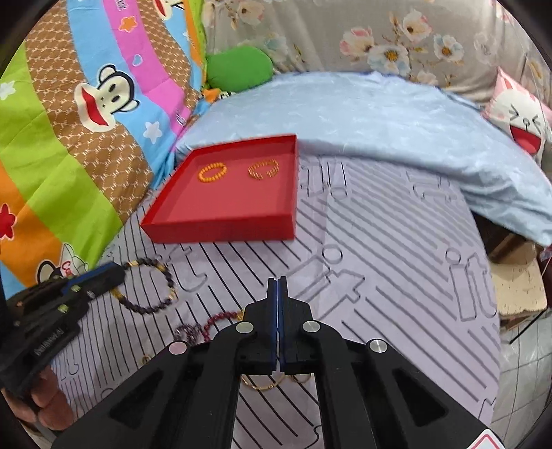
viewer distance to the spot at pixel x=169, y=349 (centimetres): 6.4
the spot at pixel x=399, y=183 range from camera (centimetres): 32.7
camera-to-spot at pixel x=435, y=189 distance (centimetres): 30.8
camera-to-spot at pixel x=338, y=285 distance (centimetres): 23.1
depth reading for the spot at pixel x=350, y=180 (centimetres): 34.8
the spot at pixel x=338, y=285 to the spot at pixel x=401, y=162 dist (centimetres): 29.5
